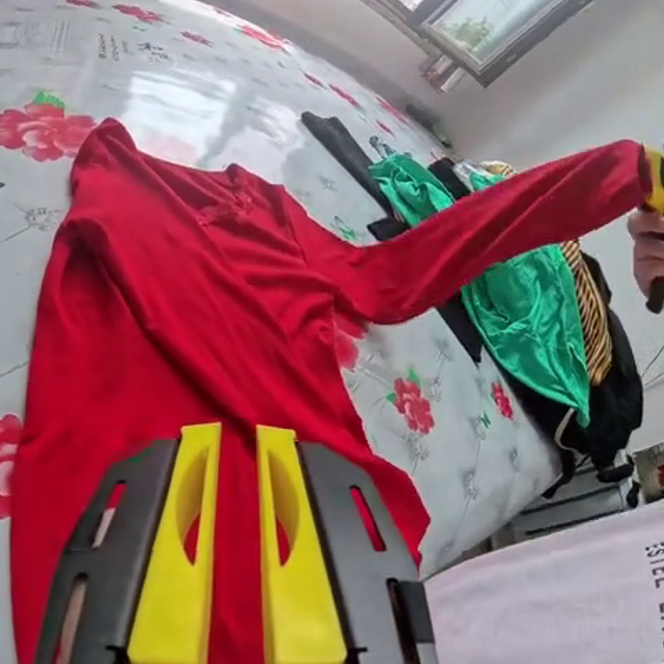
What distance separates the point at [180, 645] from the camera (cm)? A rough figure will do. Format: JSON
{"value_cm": 5}
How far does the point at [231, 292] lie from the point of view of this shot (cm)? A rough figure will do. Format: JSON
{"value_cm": 33}
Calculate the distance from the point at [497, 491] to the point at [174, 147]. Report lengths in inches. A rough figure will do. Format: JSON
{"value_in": 23}
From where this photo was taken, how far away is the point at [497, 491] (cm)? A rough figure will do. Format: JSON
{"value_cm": 47}
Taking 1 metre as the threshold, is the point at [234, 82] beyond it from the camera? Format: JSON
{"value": false}
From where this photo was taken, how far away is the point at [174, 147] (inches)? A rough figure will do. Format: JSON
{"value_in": 17}
